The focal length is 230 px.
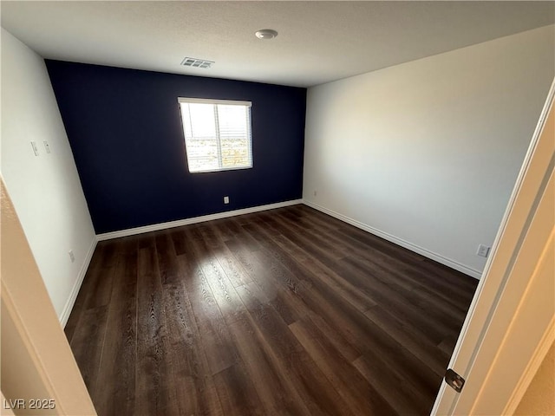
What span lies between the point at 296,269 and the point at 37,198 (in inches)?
93.8

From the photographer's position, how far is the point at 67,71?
2645 millimetres

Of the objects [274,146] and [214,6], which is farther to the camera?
[274,146]

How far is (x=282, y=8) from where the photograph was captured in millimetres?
1516

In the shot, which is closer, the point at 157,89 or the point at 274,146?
the point at 157,89

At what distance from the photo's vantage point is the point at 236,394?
53.5 inches

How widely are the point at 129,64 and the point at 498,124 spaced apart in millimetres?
4007

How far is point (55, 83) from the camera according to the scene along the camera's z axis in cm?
262

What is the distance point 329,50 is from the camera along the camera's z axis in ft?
7.50

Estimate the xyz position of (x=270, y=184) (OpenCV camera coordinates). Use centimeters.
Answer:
(-15, -47, 448)

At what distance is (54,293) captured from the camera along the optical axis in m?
1.78

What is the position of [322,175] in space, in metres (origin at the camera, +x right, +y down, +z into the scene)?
(0.85, -0.62, 4.32)

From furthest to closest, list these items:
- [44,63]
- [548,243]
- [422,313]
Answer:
[44,63] → [422,313] → [548,243]

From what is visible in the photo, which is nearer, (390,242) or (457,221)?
(457,221)

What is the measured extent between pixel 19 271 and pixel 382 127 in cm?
352

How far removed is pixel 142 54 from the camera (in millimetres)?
2381

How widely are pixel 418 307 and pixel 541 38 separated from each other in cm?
239

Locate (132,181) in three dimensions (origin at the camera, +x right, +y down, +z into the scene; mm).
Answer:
(-2089, -380, 3273)

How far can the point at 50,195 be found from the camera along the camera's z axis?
2.05 meters

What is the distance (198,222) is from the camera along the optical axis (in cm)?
390

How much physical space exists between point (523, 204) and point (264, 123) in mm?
3992

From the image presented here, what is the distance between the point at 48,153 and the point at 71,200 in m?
0.59

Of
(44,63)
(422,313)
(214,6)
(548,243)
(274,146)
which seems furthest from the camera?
(274,146)
